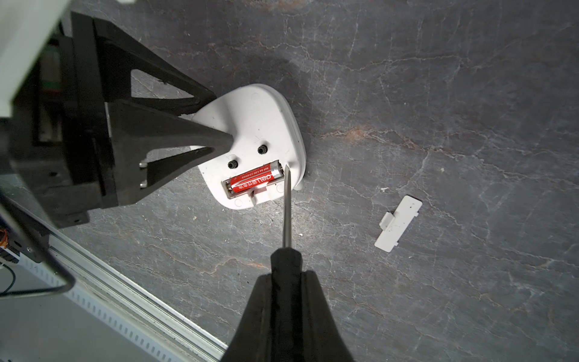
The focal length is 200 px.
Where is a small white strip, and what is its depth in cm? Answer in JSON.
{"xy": [395, 223], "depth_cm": 19.4}
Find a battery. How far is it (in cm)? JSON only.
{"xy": [270, 171], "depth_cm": 17.4}
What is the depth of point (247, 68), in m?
0.185
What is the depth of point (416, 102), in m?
0.165
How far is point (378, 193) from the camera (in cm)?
19.1
